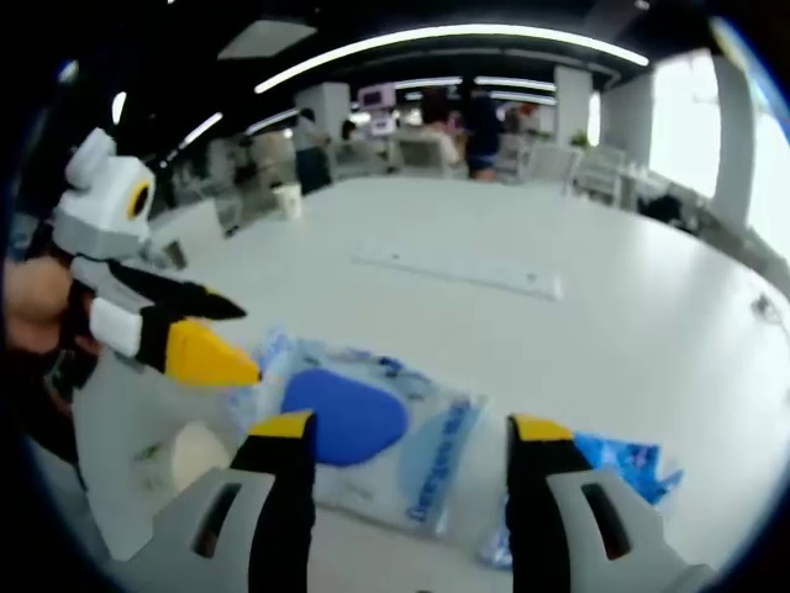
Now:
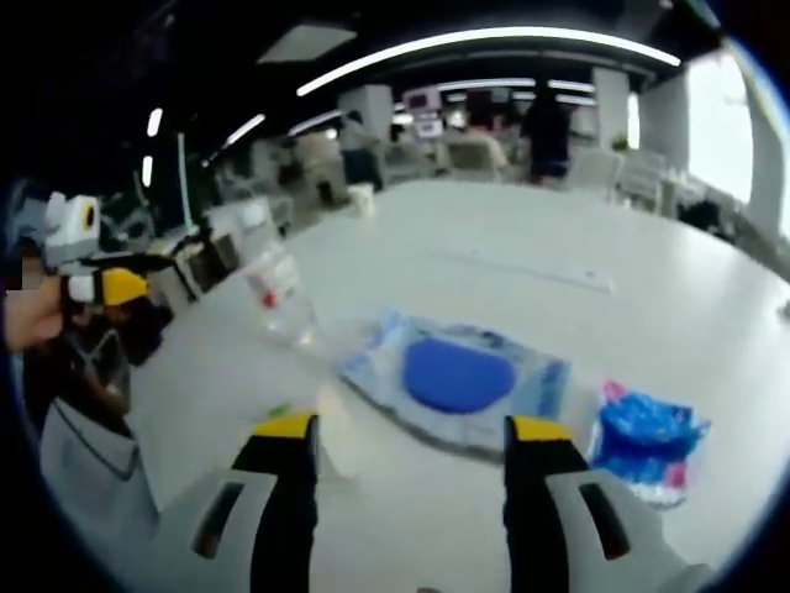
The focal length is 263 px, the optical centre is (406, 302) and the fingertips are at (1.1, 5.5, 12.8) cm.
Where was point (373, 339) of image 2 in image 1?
[258, 369]
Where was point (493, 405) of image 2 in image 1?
[376, 458]
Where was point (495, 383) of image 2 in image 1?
[383, 428]
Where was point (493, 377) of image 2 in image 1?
[381, 420]
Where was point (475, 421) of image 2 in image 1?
[353, 478]
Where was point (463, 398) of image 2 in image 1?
[343, 447]
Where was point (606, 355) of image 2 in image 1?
[542, 383]
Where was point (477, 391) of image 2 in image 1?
[360, 437]
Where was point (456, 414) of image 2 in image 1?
[332, 468]
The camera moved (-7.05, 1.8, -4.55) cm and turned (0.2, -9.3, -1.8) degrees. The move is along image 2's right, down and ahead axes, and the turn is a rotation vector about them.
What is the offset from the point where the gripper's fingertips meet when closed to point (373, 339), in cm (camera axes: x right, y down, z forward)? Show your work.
Match in image 1: (258, 369)
Lens distortion: too large to triangulate
Depth ≈ 28.6 cm
Right of the camera = (x - centre x) * depth / focal length = (373 - 406) * 28.6 / 263 = -3.6 cm
Down from the camera = (y - centre y) * depth / focal length = (339 - 302) * 28.6 / 263 = 4.0 cm
From the fingertips = (right, down, depth) - fingertips = (-3.6, 4.0, 28.6) - (1.1, 5.5, 12.8) = (-4.7, -1.5, 15.8) cm
Between the fingers? no
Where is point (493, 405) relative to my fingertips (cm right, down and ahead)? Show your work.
Match in image 1: (376, 458)
Lens distortion: too large to triangulate
Depth ≈ 19.7 cm
Right of the camera ≈ 7.1 cm
Down from the camera ≈ 8.6 cm
From the fingertips = (right, down, depth) - fingertips = (7.1, 8.6, 19.7) - (1.1, 5.5, 12.8) = (6.0, 3.1, 6.9) cm
Between the fingers? no
